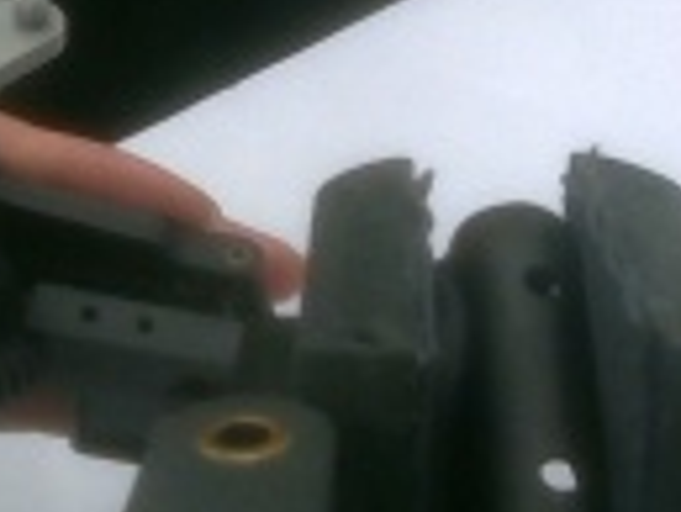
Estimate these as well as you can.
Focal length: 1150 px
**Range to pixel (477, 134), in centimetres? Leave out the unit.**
45.3

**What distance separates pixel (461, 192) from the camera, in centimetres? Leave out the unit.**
42.8

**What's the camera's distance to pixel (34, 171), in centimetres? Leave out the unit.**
23.3

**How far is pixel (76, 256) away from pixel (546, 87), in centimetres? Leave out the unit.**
28.7

